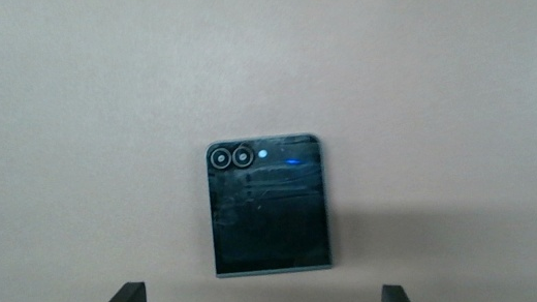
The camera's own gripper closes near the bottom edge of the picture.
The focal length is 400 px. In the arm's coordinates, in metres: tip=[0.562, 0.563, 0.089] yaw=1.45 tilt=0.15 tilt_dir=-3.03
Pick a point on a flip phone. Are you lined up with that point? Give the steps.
Flip phone: pixel (270, 205)
Going straight down, the gripper lands at: (279, 251)
Offset right in the picture: about -0.005 m
Offset up in the picture: about 0.028 m
Picture right, in the arm's axes = (cos(yaw), sin(yaw)) = (cos(1.45), sin(1.45)) = (0.121, 0.993)
Picture up, in the arm's axes = (-sin(yaw), cos(yaw)) = (-0.993, 0.121)
Move = offset right * picture right + offset up * picture up = -0.005 * (0.121, 0.993) + 0.028 * (-0.993, 0.121) = (-0.028, -0.002) m
New position = tip + move = (0.562, 0.563) + (-0.028, -0.002) = (0.534, 0.561) m
Distance to move = sqrt((-0.028)^2 + (-0.002)^2) = 0.028 m
Lined up (within 0.02 m)? 0.028 >= 0.02, so no
